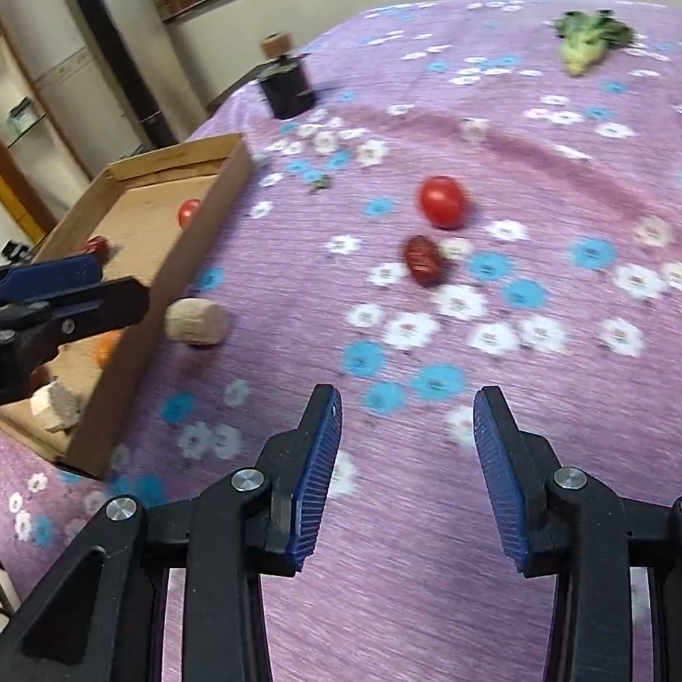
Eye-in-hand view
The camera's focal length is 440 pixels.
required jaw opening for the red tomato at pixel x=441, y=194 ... 1.1 in
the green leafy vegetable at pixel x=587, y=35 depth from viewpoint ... 14.5 in
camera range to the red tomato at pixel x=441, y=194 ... 9.7 in
